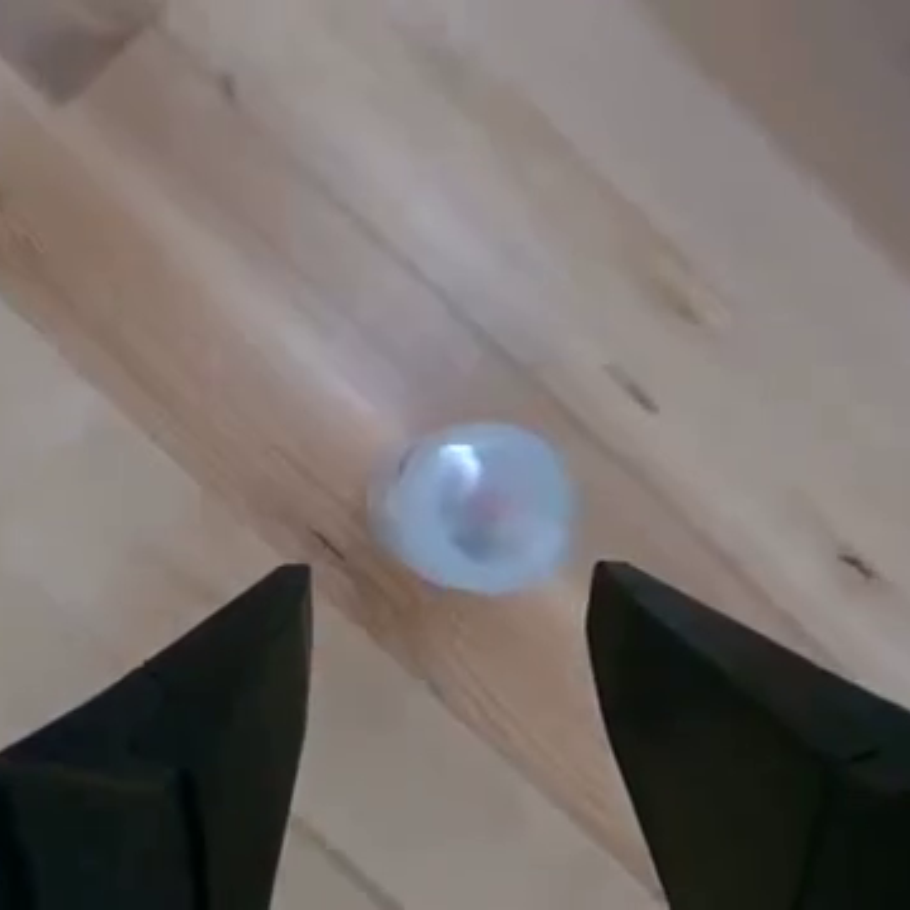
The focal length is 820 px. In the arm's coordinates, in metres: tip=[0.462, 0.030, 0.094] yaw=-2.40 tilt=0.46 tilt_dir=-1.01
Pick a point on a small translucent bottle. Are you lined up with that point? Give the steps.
Small translucent bottle: pixel (471, 542)
Going straight down, the gripper lands at: (383, 571)
Gap right in the image ≈ 0.010 m
Gap up in the image ≈ 0.007 m
Image right, in the arm's axes = (cos(yaw), sin(yaw)) = (cos(-2.40), sin(-2.40)) = (-0.737, -0.675)
Image up, in the arm's axes = (-sin(yaw), cos(yaw)) = (0.675, -0.737)
Move = gap right · image right + gap up · image up = 0.010 · (-0.737, -0.675) + 0.007 · (0.675, -0.737) = (-0.003, -0.012) m
Target = tip + move = (0.462, 0.030) + (-0.003, -0.012) = (0.459, 0.018) m
Distance to move = √((-0.003)² + (-0.012)²) = 0.012 m
Lined up (within 0.02 m)? 0.012 < 0.02, so yes
